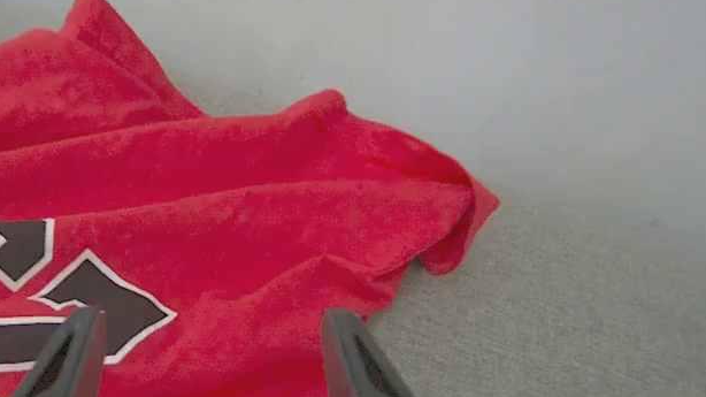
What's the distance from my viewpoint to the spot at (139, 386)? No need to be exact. 0.17m
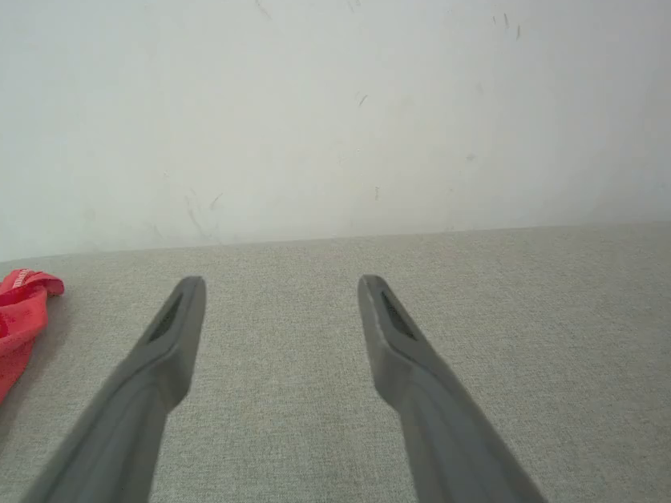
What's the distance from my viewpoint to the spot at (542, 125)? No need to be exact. 0.55m
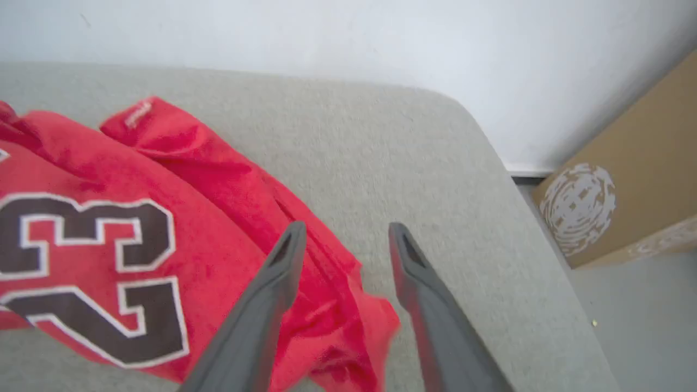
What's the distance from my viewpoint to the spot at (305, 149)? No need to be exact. 0.27m
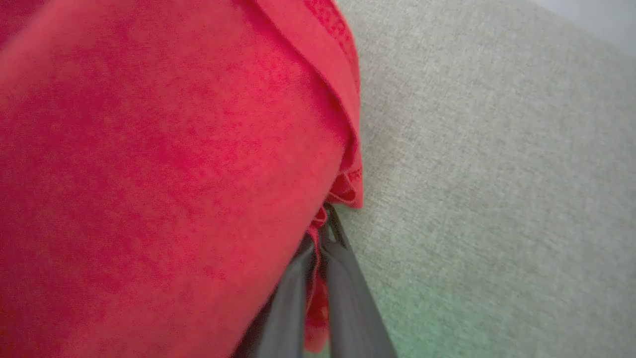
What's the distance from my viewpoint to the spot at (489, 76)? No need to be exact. 0.12m
